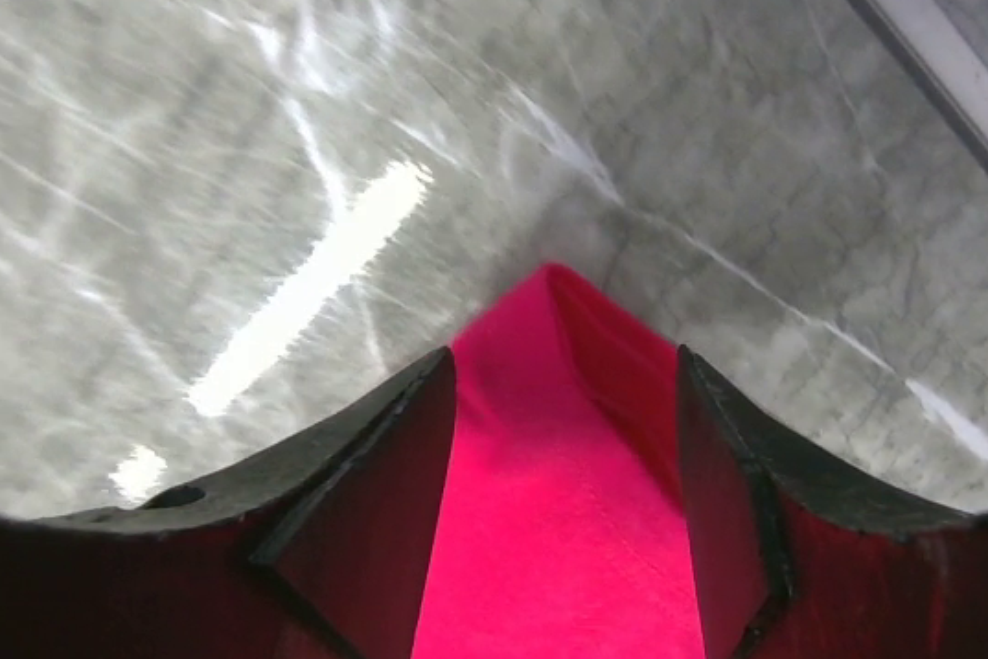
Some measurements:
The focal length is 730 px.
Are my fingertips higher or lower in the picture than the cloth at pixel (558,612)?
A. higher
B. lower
A.
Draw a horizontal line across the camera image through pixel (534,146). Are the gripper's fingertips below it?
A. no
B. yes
B.
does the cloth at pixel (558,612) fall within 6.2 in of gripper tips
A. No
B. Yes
B.
